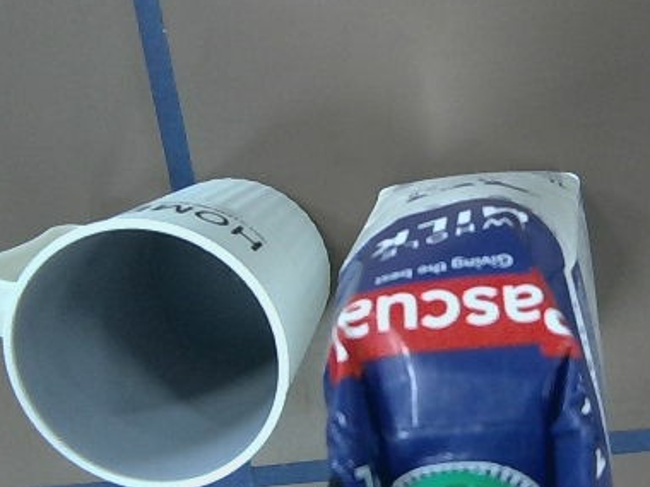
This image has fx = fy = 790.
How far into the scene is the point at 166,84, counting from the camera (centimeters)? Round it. The camera is 31 cm from the point at 166,84.
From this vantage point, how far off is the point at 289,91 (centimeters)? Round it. The camera is 30 cm from the point at 289,91.
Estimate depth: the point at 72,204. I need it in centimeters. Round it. The point at 72,204 sits about 33 cm away.
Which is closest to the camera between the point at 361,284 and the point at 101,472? The point at 361,284 sits closer.
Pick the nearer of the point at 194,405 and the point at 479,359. The nearer one is the point at 479,359.
